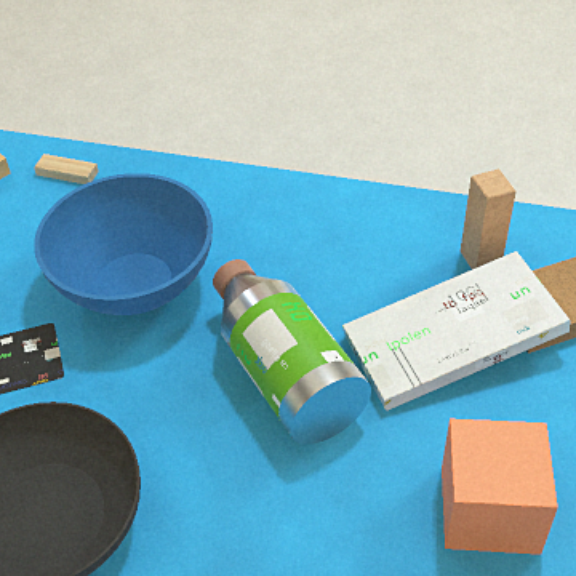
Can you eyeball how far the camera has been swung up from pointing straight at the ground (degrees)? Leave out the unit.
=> 42
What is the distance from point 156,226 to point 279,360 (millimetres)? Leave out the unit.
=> 195
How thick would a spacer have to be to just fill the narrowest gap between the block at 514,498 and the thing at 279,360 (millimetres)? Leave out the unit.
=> 58
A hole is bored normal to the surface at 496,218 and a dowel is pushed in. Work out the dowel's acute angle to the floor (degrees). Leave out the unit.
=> 0
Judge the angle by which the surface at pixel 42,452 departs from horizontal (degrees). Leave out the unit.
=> 31
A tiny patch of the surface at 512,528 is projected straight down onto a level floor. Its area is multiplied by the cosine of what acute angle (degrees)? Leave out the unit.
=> 90
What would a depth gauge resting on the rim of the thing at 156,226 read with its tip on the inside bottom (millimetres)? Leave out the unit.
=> 52
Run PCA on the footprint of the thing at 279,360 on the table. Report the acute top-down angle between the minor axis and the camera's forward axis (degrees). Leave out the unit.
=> 60
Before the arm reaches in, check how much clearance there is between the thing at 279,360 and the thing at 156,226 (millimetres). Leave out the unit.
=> 11
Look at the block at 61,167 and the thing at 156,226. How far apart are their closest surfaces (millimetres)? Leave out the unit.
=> 69
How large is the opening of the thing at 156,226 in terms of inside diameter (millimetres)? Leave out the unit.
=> 123
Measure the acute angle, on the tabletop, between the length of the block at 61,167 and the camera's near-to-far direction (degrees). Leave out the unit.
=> 71
